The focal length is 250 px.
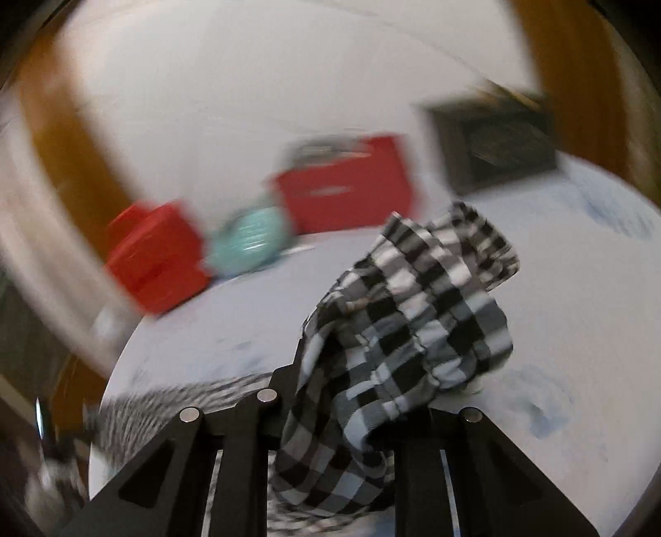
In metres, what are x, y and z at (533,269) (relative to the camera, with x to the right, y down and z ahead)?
(0.248, -0.011, 0.240)

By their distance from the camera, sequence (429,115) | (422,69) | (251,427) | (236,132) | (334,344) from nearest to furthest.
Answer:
1. (251,427)
2. (334,344)
3. (429,115)
4. (422,69)
5. (236,132)

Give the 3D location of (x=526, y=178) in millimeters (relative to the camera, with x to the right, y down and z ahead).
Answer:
(361, -184, 340)

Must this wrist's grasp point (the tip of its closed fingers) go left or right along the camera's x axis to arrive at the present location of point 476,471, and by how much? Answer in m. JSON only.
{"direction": "right", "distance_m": 0.037}

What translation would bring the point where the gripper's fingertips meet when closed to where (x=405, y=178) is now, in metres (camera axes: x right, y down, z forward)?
(0.117, -0.194, 0.240)

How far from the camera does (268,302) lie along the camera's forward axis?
0.38 metres

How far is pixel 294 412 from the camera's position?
0.239ft

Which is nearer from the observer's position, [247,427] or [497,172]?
[247,427]

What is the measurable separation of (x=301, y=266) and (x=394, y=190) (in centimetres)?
19.7

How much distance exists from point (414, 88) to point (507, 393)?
2.356ft

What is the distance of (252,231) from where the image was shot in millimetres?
459

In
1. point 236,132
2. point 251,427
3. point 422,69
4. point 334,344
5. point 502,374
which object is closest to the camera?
point 251,427

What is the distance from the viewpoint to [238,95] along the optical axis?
0.57 metres

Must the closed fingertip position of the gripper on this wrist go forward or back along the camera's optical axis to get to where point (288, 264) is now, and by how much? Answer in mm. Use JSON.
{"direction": "forward", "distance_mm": 314}

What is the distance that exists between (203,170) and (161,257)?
0.41m

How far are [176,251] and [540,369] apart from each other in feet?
2.09

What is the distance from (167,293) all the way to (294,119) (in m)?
0.57

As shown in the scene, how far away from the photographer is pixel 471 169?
0.35 metres

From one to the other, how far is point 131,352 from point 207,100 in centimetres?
74.6

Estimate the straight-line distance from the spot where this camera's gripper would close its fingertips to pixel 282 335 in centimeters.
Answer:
19.8

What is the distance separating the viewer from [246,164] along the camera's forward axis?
0.71 meters

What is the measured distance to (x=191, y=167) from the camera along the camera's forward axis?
0.72 metres

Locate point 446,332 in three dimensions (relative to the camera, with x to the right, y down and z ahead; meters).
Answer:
(0.034, 0.016, 0.068)

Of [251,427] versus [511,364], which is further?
[511,364]

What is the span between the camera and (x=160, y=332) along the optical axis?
47.1 cm

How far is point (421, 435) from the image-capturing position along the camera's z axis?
6.2cm

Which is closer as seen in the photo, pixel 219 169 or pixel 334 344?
pixel 334 344
